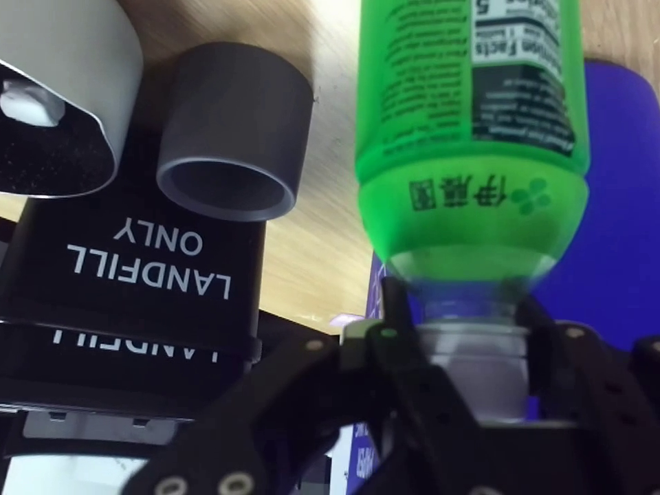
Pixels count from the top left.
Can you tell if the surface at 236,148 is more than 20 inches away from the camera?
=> no
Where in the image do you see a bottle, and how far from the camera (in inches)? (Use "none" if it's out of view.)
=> 470,103, 5 inches
